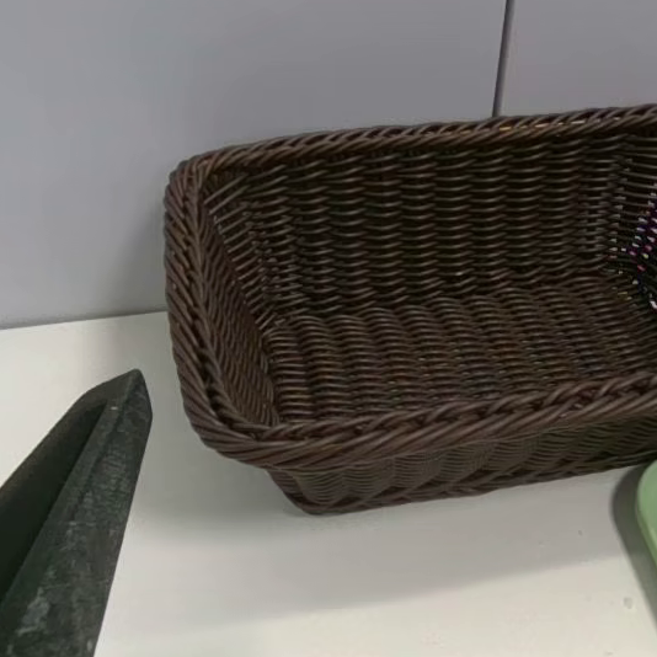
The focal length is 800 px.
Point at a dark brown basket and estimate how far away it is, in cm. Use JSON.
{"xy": [503, 422], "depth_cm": 29.5}
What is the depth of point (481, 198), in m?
0.437
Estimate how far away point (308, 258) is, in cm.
44.0
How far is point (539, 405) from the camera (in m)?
0.302
